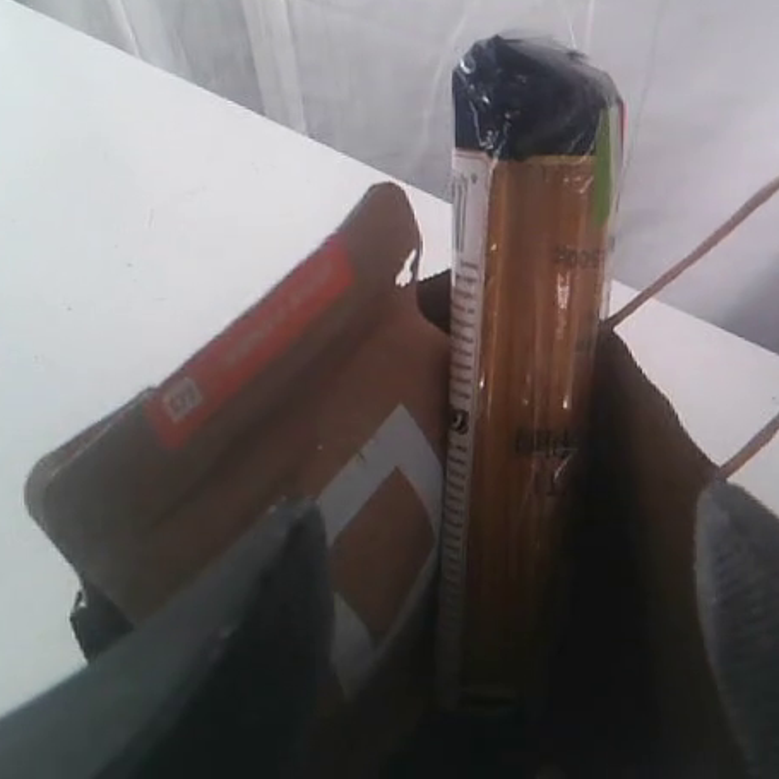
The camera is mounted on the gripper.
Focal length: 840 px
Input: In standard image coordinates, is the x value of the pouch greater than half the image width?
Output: no
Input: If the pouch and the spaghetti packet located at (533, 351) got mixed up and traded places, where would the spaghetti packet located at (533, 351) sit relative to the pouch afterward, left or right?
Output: left
